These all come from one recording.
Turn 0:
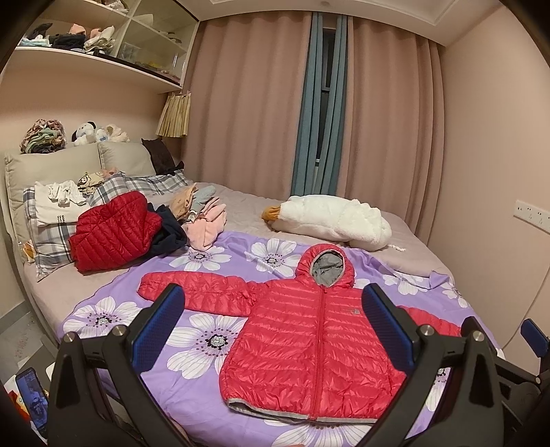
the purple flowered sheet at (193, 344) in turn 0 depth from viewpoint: 411 mm
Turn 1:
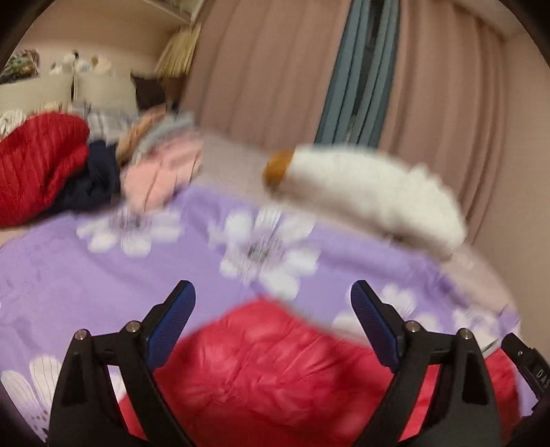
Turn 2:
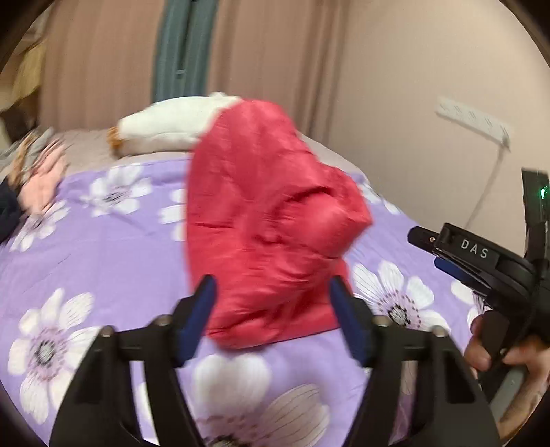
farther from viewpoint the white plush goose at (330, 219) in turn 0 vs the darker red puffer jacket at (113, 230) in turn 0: the white plush goose
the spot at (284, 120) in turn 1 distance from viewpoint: 1130 mm
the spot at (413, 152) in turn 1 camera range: 960 mm
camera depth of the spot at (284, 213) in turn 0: 977 mm
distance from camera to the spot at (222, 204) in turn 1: 486 mm
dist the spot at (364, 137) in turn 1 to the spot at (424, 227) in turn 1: 806 mm
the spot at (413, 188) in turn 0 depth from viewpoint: 1466 mm
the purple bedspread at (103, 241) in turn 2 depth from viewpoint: 366 mm
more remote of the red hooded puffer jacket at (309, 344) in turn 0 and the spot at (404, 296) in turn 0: the spot at (404, 296) in turn 0
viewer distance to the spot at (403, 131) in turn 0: 1333 mm
